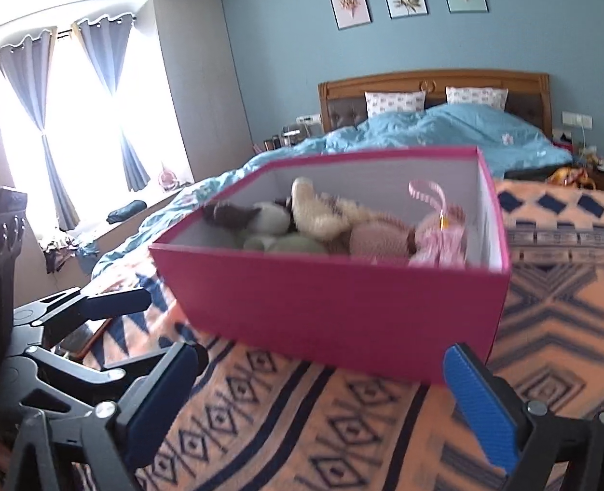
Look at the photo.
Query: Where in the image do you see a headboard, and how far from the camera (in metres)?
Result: (432, 85), 1.68 m
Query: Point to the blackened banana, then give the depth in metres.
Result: Not in this picture
